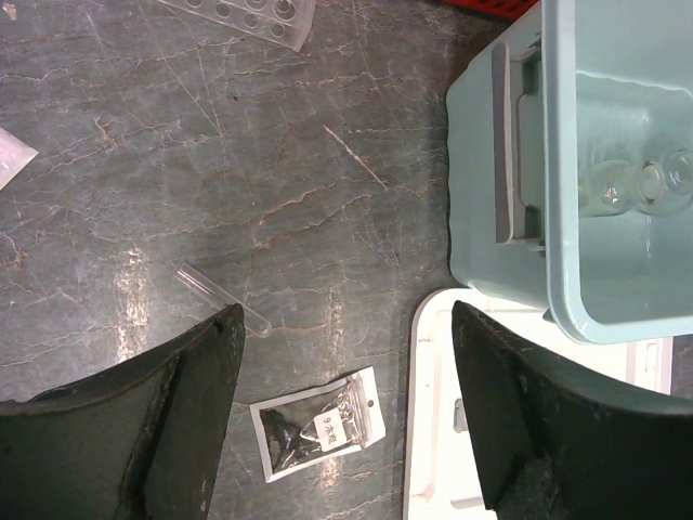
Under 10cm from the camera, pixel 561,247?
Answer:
No.
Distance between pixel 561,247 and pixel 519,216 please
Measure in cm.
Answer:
2.6cm.
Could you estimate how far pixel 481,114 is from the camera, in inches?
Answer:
11.3in.
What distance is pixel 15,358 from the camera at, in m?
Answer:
0.254m.
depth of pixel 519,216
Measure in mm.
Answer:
219mm.
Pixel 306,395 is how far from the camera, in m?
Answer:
0.314m.
